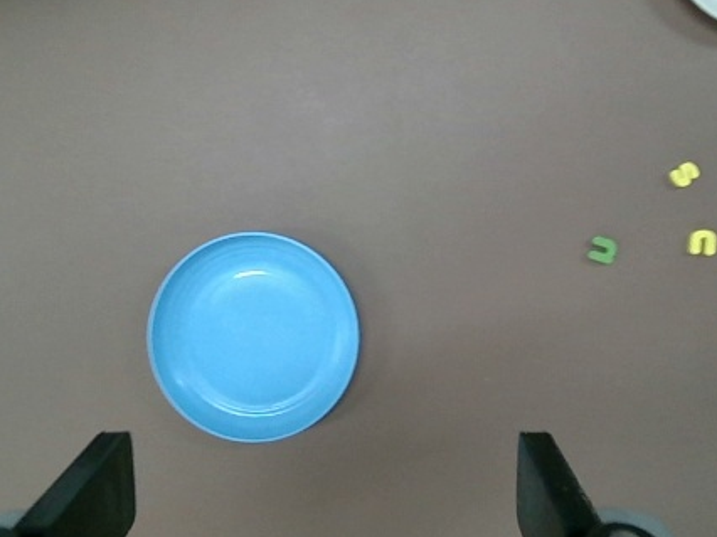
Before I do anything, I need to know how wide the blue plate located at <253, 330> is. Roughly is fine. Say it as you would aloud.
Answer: twenty centimetres
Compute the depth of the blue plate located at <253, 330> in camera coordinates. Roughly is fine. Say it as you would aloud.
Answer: sixty-three centimetres
